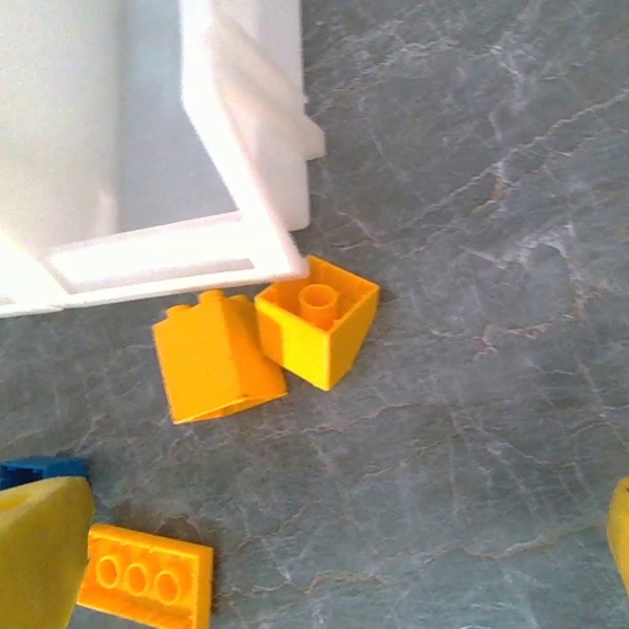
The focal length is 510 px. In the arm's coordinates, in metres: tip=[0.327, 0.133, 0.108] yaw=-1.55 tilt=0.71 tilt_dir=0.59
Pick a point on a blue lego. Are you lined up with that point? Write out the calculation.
Blue lego: at (17, 472)
Where the gripper would land, going straight down: (463, 443)
Error right in the image ≈ -0.198 m
Error up in the image ≈ -0.021 m
Image right, in the arm's axes = (cos(yaw), sin(yaw)) = (cos(-1.55), sin(-1.55)) = (0.021, -1.000)
Image up, in the arm's axes = (-sin(yaw), cos(yaw)) = (1.000, 0.021)
Move = error right × image right + error up × image up = -0.198 × (0.021, -1.000) + (-0.021) × (1.000, 0.021) = (-0.025, 0.198) m
New position = tip + move = (0.327, 0.133) + (-0.025, 0.198) = (0.302, 0.331) m
Distance to move = √((-0.025)² + 0.198²) = 0.200 m
Lined up (within 0.02 m)? 0.200 ≥ 0.02, so no
